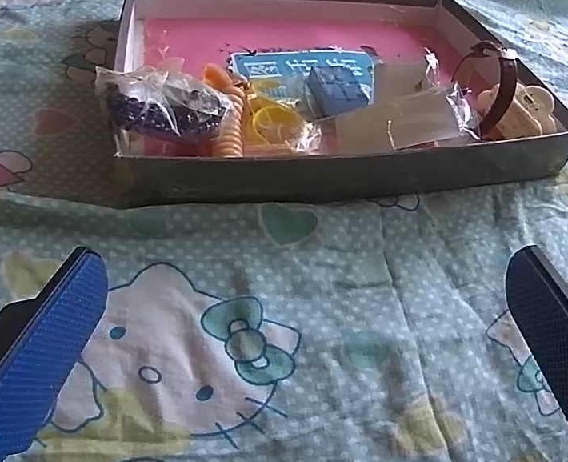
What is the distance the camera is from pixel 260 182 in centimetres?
24.6

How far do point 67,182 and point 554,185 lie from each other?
1.036 feet

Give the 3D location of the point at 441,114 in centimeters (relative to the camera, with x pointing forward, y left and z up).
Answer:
(26.4, -8.9, 6.4)

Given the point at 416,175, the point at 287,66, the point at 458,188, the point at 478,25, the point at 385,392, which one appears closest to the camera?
the point at 385,392

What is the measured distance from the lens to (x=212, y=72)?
0.292 meters

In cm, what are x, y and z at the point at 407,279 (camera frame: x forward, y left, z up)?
(25.3, -6.4, -2.7)

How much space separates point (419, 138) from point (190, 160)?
0.405 feet

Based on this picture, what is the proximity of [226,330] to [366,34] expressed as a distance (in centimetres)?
30.6

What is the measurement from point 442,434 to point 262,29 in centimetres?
33.5

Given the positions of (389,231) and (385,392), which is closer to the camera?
(385,392)

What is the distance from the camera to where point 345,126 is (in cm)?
27.8

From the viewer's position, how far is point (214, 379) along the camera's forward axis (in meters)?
0.203

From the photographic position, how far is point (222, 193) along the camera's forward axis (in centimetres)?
24.5

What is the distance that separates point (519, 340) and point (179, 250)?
0.583 feet

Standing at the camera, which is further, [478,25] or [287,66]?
[478,25]

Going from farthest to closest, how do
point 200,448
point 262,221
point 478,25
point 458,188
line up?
point 478,25
point 458,188
point 262,221
point 200,448

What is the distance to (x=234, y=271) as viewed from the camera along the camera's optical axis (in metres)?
0.235

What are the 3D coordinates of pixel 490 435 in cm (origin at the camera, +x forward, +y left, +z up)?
(20.0, -9.1, -9.8)

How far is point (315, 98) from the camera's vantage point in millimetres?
304

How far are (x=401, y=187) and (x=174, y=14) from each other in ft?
0.807

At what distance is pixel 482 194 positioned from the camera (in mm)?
299

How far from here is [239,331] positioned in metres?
0.218

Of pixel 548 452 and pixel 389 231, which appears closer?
pixel 548 452
